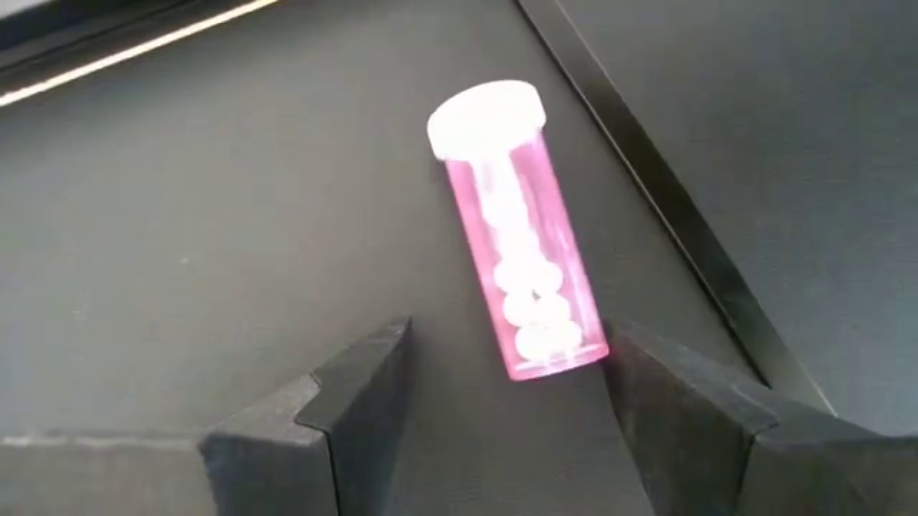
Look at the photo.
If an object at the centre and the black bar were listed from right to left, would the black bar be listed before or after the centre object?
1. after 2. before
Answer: 2
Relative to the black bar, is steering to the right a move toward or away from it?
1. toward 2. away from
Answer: 1
